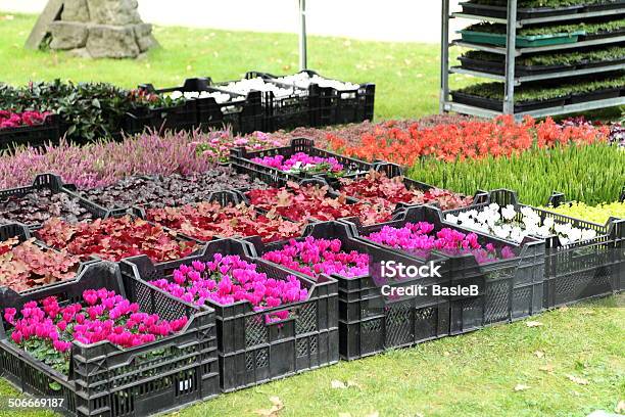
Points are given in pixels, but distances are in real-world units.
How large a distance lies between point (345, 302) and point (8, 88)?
264 inches

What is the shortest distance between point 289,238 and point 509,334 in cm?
158

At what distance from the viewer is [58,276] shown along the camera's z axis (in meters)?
6.32

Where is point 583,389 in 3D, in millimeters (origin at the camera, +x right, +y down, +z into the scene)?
(1416, 947, 5570)

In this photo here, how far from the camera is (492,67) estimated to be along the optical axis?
12.6 meters

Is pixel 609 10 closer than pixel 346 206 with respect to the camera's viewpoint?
No

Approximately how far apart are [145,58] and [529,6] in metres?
7.57

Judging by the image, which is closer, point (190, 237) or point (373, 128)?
point (190, 237)

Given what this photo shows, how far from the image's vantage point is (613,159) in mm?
8875

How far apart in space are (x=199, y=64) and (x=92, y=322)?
41.0ft

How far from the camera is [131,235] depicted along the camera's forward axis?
693cm

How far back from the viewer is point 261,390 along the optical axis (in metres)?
5.53

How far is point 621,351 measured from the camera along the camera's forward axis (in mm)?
6066

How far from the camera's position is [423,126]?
10.9 metres

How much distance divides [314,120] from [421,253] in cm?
575

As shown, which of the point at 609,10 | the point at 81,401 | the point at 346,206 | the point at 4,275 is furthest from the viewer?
the point at 609,10

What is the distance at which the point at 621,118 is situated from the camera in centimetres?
1260

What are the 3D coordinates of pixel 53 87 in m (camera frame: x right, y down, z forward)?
(-2.74, -1.28, 11.30)

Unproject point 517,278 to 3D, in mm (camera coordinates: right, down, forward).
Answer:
(1243, 425, 6477)

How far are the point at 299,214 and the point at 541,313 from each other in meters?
1.89

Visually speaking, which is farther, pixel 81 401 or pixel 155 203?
pixel 155 203

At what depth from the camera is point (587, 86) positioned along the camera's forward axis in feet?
42.3

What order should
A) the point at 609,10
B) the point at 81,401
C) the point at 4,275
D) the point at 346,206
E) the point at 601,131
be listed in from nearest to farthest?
the point at 81,401, the point at 4,275, the point at 346,206, the point at 601,131, the point at 609,10
